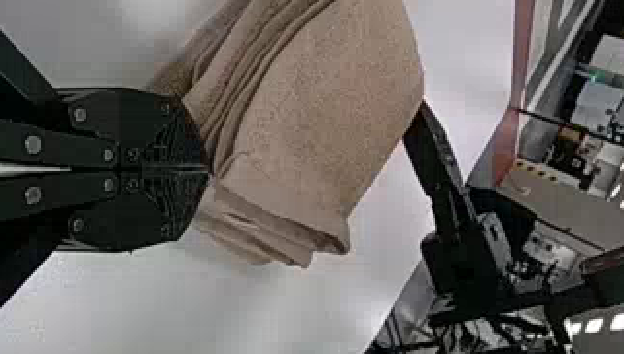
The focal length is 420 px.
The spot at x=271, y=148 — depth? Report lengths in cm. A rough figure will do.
25 cm
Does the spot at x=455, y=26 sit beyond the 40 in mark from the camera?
no
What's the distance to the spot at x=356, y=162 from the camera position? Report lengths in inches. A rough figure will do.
13 in
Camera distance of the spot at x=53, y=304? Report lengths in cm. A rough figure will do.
22 cm
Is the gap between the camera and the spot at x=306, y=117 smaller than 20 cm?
no
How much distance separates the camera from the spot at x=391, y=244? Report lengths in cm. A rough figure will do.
64 cm
